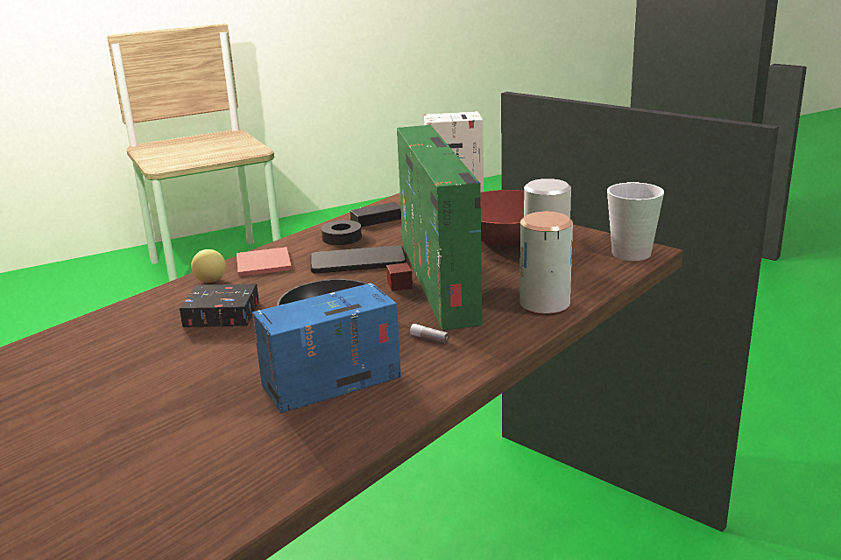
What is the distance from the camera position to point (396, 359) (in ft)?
3.182

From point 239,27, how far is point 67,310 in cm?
127.1

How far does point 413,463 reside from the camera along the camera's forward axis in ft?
6.731

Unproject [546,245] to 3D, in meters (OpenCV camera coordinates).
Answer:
(0.157, -0.043, 1.069)

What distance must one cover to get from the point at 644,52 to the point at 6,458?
2.747 metres

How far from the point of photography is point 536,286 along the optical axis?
1096 mm

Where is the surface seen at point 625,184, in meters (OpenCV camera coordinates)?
(0.306, -0.144, 1.284)

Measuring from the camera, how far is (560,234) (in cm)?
106.6

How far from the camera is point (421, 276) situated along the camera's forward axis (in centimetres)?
119.8

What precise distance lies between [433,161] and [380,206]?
379 mm

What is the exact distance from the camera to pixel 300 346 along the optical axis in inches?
35.65

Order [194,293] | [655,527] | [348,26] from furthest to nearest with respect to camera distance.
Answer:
[348,26] > [655,527] > [194,293]

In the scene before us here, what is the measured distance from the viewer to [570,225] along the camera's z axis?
3.530 feet

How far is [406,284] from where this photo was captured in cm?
120.2

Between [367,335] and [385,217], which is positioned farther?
[385,217]

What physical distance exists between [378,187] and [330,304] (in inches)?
116.57

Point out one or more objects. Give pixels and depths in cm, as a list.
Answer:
- box (441, 225): 102.8 cm

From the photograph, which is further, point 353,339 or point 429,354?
point 429,354
